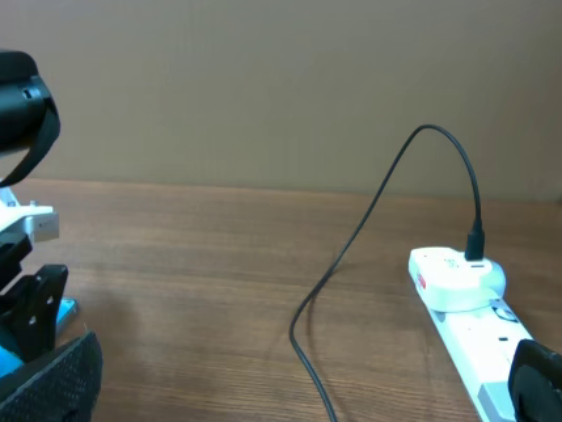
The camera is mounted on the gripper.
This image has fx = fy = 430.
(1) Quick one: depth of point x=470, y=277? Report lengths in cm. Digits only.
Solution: 34.5
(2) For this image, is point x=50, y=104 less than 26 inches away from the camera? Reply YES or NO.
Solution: YES
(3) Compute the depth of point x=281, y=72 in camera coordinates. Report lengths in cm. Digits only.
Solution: 58.7
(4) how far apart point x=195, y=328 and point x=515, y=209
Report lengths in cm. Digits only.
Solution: 46.9
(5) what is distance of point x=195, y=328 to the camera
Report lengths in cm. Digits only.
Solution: 38.3
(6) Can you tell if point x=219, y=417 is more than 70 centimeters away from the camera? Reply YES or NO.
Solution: NO
